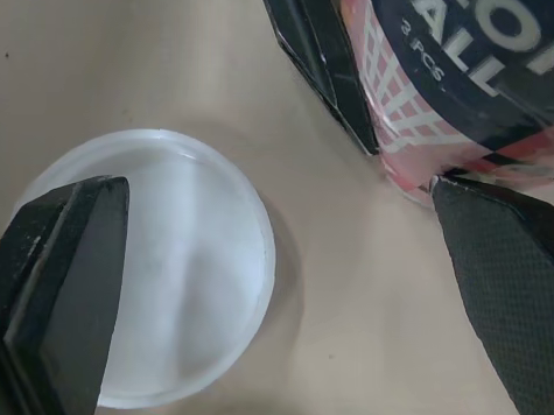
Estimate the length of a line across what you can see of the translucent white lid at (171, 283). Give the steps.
Physical span ≈ 6.3 cm
Endpoints: (105, 135), (214, 379)
Span in the image = √((214 - 105)² + (379 - 135)²) = 267 px
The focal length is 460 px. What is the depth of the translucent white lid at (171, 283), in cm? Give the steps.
Distance from the camera = focal length × physical span / span in the image = 460 × 6.3 / 267 = 10.9 cm
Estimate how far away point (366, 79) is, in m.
0.101
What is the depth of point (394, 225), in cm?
12.1
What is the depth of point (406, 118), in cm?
8.8
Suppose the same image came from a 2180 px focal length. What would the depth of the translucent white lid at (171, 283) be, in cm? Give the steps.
Distance from the camera = focal length × physical span / span in the image = 2180 × 6.3 / 267 = 51.4 cm
